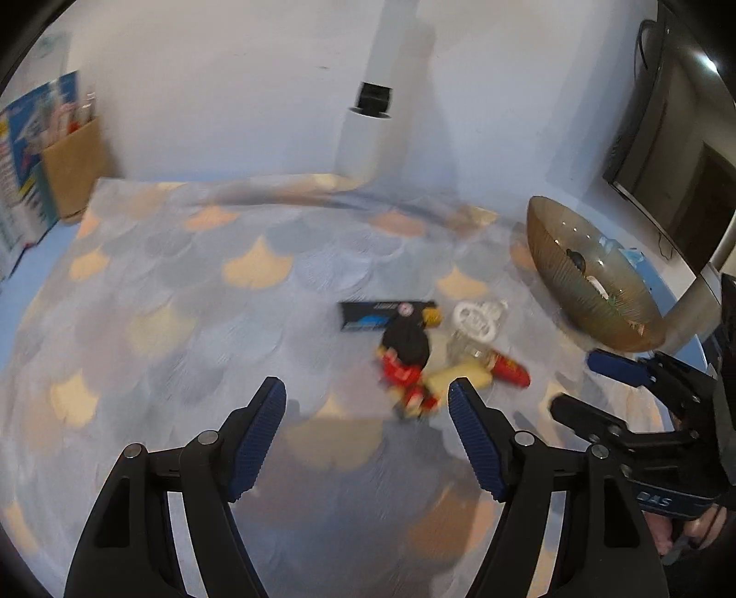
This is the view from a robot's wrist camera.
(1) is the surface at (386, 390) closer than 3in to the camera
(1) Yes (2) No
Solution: 2
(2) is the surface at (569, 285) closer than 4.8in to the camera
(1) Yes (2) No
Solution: 2
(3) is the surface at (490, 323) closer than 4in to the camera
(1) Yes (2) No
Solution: 2
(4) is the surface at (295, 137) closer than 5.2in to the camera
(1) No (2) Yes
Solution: 1
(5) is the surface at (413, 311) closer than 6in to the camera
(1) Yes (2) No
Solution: 2
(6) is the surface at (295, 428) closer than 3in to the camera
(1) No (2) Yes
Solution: 1
